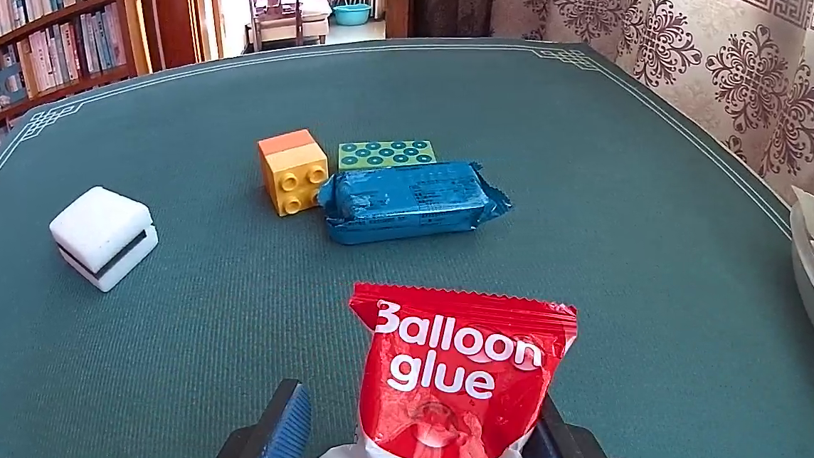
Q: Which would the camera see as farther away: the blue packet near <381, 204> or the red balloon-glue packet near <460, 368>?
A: the blue packet
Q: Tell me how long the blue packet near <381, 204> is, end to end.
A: 9.6 cm
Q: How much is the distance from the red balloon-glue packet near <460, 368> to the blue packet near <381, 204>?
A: 13.0 cm
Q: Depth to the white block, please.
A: 18.7 cm
